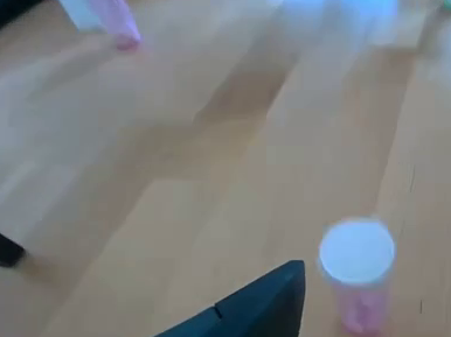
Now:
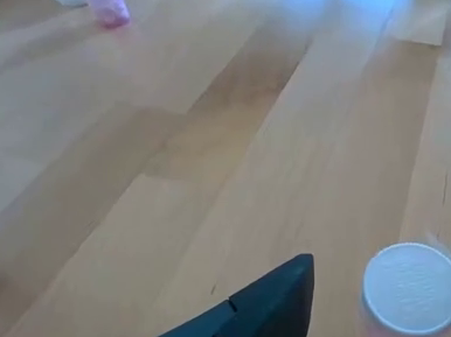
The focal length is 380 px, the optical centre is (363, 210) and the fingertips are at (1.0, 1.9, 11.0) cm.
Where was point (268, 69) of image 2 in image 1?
[263, 79]
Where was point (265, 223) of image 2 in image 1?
[258, 218]
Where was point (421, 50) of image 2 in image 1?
[399, 55]
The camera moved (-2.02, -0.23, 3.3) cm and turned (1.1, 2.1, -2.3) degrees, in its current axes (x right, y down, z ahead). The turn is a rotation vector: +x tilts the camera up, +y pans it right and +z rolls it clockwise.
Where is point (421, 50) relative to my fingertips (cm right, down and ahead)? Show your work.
Match in image 1: (399, 55)
Lens distortion: small
Without the rotation = (399, 55) rotated by (-1.1, -2.1, 2.3) degrees = (391, 65)
Shift in x = 391 - 421 = -30 px
Pixels from centre = 391 - 363 = 28 px
Depth = (focal length * move right - pixels from centre * move ahead) / shift = (380 * (-2.02) - 28 * 3.3) / (-30) = (-767.6 - 92.4) / (-30) = -860 / (-30) = 28.7 cm
Right of the camera = (x - centre x) * depth / focal length = (421 - 363) * 28.7 / 380 = 4.4 cm
Down from the camera = (y - centre y) * depth / focal length = (50 - 210) * 28.7 / 380 = -12.1 cm
Offset = (right, down, depth) - fingertips = (4.4, -12.1, 28.7) - (1.0, 1.9, 11.0) = (3.4, -14.0, 17.7) cm
Between the fingers? no
